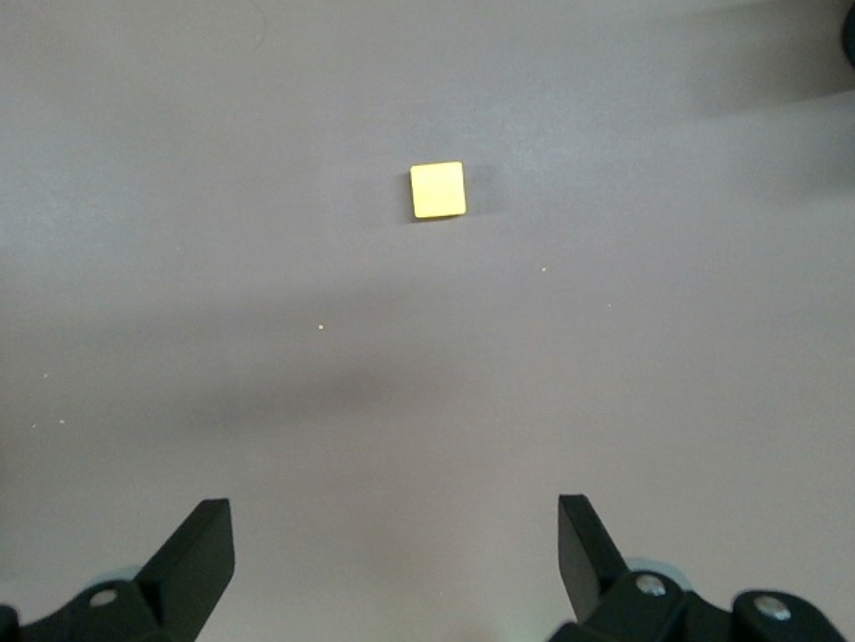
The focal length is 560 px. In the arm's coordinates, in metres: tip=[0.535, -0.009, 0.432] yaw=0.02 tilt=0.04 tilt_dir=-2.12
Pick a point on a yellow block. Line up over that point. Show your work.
Yellow block: at (439, 180)
Where the gripper would land: (427, 300)
Error right in the picture ≈ 0.013 m
Error up in the picture ≈ 0.121 m
Picture right, in the arm's axes = (cos(yaw), sin(yaw)) = (cos(0.02), sin(0.02)) = (1.000, 0.020)
Picture up, in the arm's axes = (-sin(yaw), cos(yaw)) = (-0.020, 1.000)
Move = error right × picture right + error up × picture up = 0.013 × (1.000, 0.020) + 0.121 × (-0.020, 1.000) = (0.011, 0.121) m
Goal = tip + move = (0.535, -0.009) + (0.011, 0.121) = (0.546, 0.112) m
Length of the move = √(0.011² + 0.121²) = 0.121 m
Lined up to begin with (within 0.02 m)? 0.121 ≥ 0.02, so no
